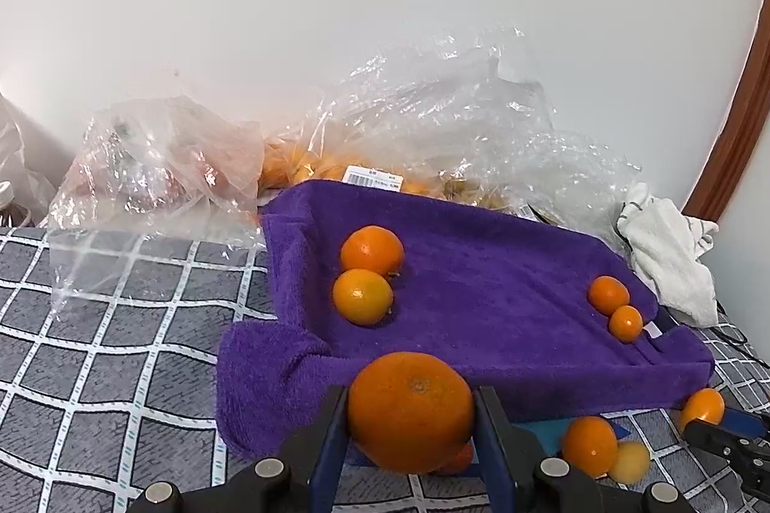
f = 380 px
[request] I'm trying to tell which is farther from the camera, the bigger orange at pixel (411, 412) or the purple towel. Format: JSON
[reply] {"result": "purple towel"}
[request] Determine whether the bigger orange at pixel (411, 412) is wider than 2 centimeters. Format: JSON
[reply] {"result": true}
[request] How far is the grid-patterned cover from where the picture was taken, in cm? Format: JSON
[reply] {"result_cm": 12.2}
